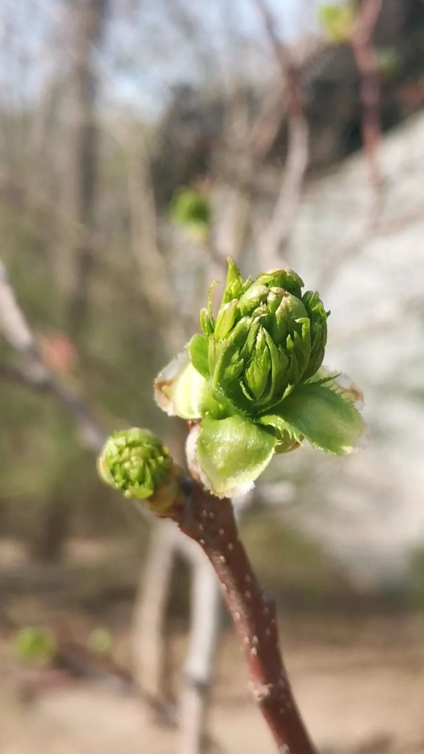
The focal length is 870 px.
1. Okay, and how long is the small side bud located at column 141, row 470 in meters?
0.013 meters.
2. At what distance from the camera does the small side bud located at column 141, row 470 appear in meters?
I'd say 0.111 meters.
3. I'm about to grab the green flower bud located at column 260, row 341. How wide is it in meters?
I'd estimate 0.017 meters.
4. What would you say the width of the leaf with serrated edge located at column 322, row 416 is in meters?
Just about 0.008 meters.
